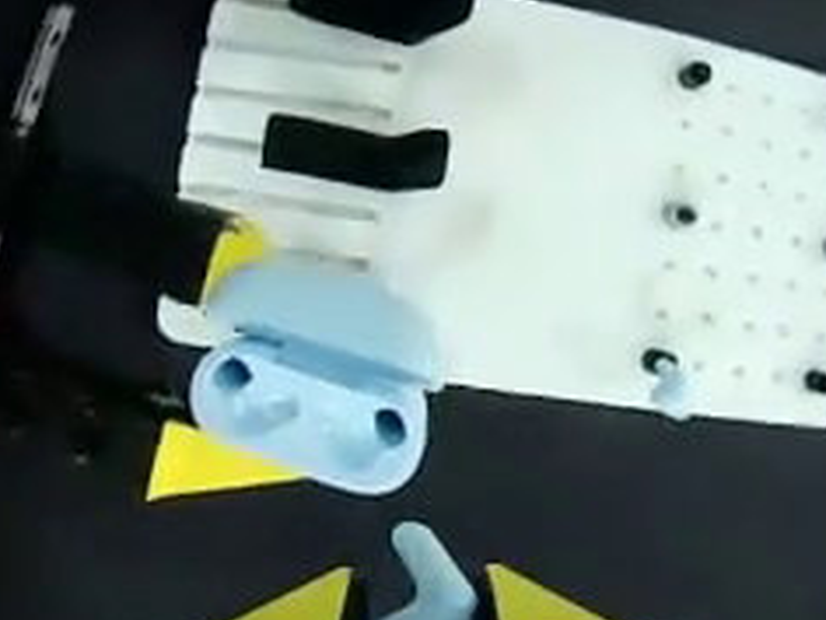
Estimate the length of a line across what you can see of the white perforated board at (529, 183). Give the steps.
Real size ≈ 15.6 cm
Edge pixels: (498, 390), (556, 9)
Apparent size = √((556 − 498)² + (390 − 9)²) = 385 px
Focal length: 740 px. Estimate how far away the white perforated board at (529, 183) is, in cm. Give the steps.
Depth = focal length × real size ÷ apparent size = 740 × 15.6 ÷ 385 = 30.0 cm
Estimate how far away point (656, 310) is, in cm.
29.2
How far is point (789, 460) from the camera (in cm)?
30.5
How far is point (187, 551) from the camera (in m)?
0.286
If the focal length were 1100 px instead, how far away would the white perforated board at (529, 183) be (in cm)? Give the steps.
Depth = focal length × real size ÷ apparent size = 1100 × 15.6 ÷ 385 = 44.6 cm
